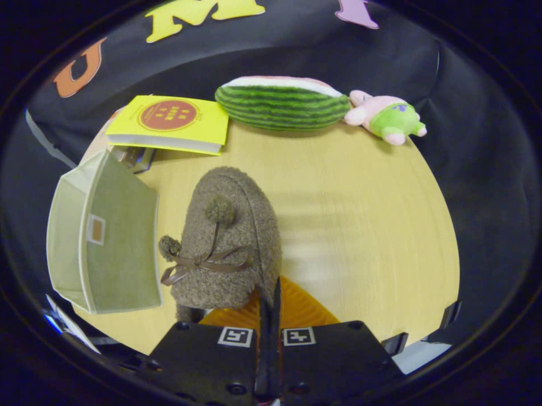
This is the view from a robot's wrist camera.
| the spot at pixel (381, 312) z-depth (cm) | 20 |
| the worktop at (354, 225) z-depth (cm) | 28 |
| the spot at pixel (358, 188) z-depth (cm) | 32 |
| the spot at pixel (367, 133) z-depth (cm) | 39 |
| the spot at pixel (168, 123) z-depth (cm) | 30 |
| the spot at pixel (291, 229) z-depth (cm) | 29 |
